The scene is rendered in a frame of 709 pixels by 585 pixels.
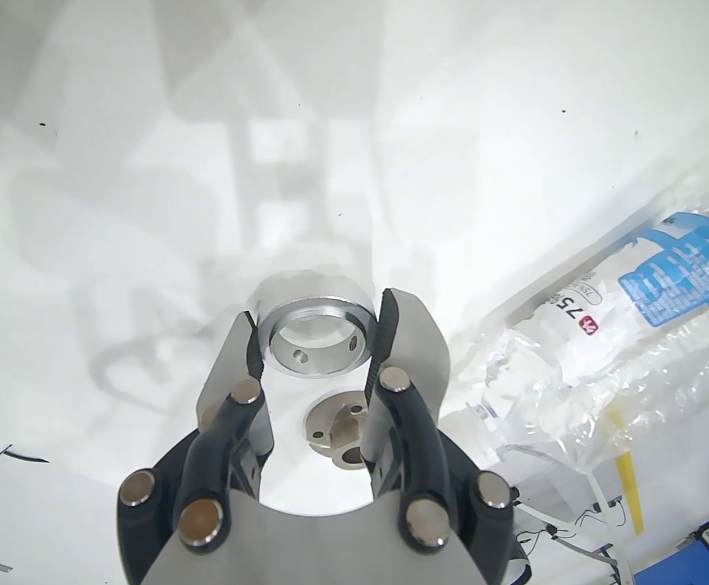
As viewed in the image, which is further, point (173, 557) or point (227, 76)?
point (227, 76)

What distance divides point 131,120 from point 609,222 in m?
0.199

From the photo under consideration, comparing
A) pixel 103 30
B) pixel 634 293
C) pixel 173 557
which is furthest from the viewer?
pixel 634 293

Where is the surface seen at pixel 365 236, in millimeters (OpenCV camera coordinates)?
(4, -21, 127)

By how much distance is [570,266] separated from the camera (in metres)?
0.156

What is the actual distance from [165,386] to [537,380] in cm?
17.5

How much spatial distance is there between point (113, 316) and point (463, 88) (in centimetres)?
16.1

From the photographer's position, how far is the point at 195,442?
0.226ft

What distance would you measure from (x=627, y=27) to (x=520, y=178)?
0.064m

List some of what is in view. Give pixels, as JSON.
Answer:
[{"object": "clear bag", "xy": [572, 370]}, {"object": "blue printed label", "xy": [687, 262]}, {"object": "metal ring", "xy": [287, 340]}]

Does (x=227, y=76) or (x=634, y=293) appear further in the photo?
(x=634, y=293)

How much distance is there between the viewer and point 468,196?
0.127 meters

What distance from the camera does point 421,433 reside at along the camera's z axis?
0.073m

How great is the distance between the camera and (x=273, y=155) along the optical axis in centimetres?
10.5

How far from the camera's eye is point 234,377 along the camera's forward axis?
0.293ft

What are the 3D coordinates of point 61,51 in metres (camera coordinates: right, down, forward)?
(-0.086, -0.071, 0.077)

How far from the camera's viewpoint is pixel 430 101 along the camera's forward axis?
0.107 metres

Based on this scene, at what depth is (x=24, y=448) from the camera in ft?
0.477
